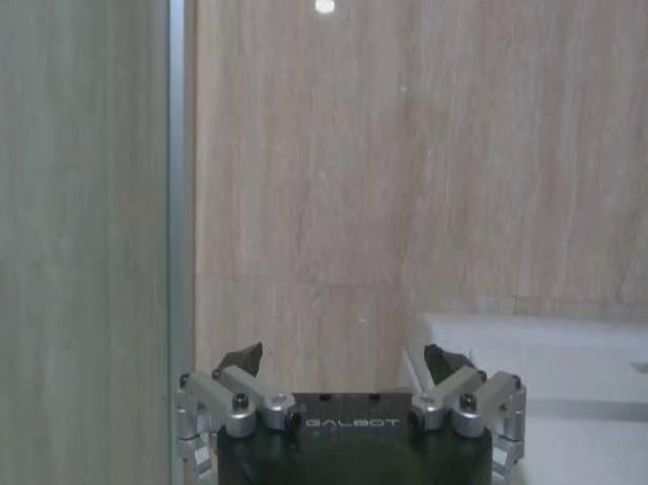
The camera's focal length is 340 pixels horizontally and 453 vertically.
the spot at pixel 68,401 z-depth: 592 mm
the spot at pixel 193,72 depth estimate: 582 mm
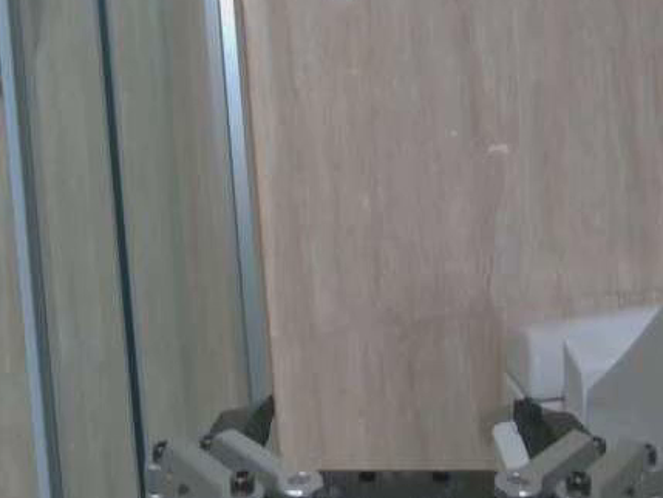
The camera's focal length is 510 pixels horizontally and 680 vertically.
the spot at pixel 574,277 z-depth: 765 mm
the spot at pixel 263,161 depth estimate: 852 mm
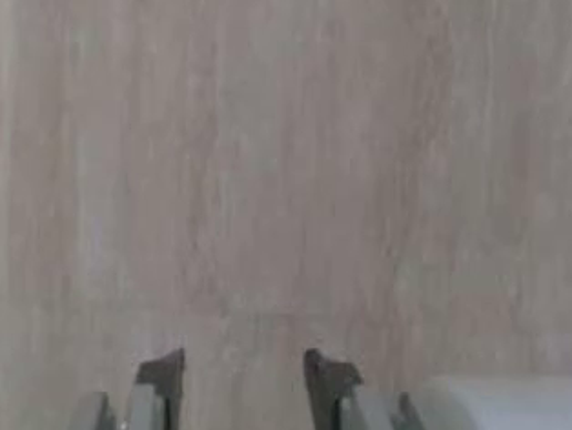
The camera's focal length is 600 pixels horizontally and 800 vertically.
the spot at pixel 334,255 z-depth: 520 mm
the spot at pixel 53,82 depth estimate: 505 mm
